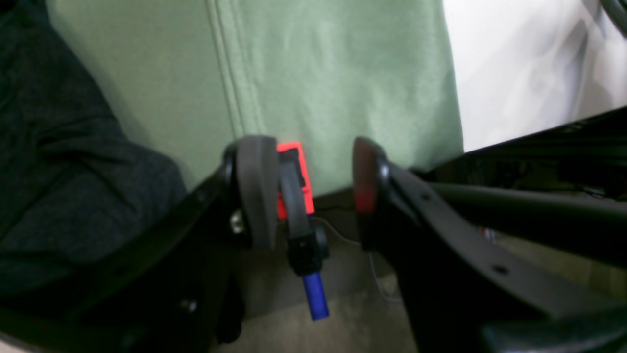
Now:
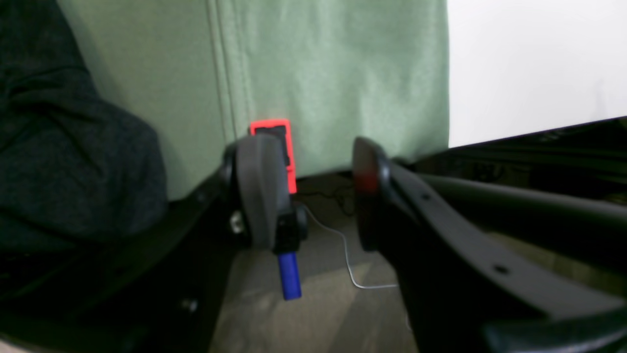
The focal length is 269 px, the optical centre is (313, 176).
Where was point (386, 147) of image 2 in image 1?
[399, 159]
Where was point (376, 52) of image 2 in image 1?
[379, 67]
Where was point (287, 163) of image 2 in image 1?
[302, 185]
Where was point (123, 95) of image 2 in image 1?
[146, 135]
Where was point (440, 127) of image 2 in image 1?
[452, 133]
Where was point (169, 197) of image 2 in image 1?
hidden
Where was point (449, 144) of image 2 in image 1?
[465, 149]
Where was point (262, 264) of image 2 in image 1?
[288, 285]
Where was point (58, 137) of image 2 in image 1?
[91, 180]
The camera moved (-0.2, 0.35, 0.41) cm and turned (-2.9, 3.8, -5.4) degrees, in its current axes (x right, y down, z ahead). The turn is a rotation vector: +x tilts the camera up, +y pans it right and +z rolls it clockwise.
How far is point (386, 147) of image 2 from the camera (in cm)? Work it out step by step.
In image 1: (399, 159)
Lens distortion: small
Corrected for the turn = (399, 159) rotated by (2.9, -3.8, 5.4) degrees = (382, 153)
Disparity in y = 153 - 147 = 6 px, too small to triangulate
Depth by eye ≈ 21.1 cm
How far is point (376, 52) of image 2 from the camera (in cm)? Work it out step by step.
In image 1: (379, 67)
Lens distortion: small
Corrected for the turn = (379, 67) rotated by (2.9, -3.8, 5.4) degrees = (372, 59)
Disparity in y = 59 - 52 = 7 px, too small to triangulate
Depth by eye ≈ 20.2 cm
